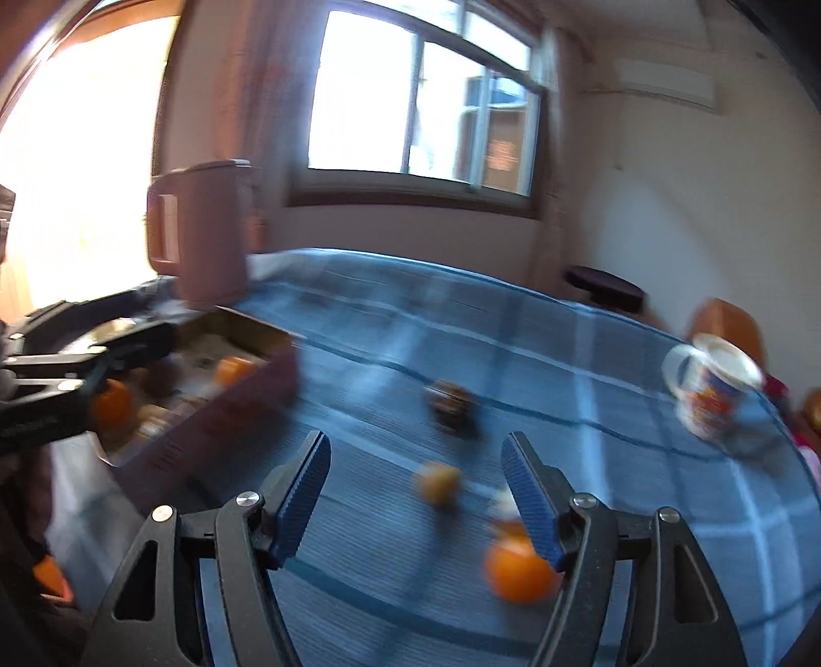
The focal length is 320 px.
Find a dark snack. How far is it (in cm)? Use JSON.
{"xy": [451, 404], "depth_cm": 24.5}
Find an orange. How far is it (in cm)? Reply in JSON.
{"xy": [520, 577], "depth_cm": 12.0}
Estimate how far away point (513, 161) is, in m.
1.863
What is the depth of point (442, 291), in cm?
42.6
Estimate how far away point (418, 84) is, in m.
1.135
